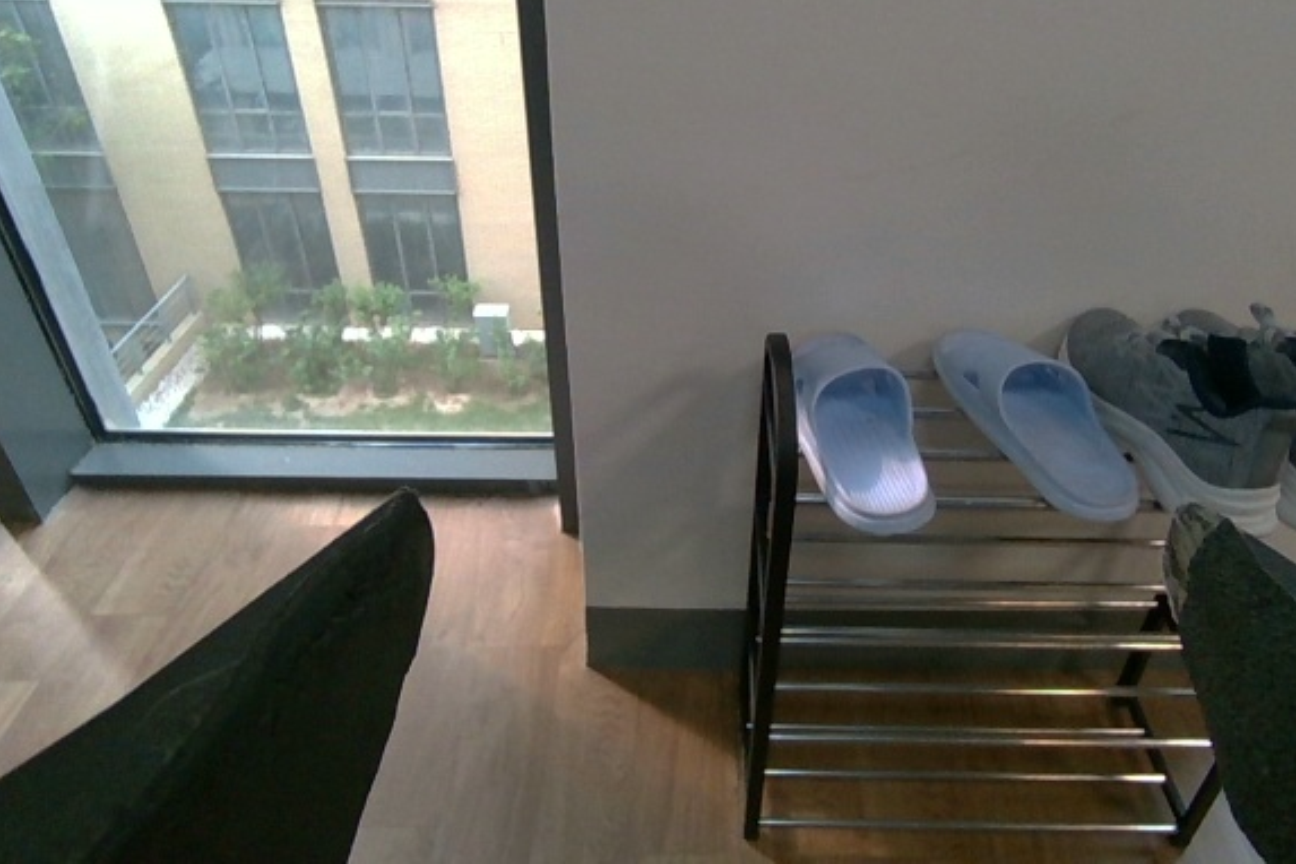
Operator: The gripper's maximum opening is 0.2 meters. Is the pale blue slide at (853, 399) too wide to go between the fingers? Answer yes or no.
Robot: no
Operator: Compared to the sneaker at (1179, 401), is the pale blue slide more to the left or to the right in this photo?
Robot: left
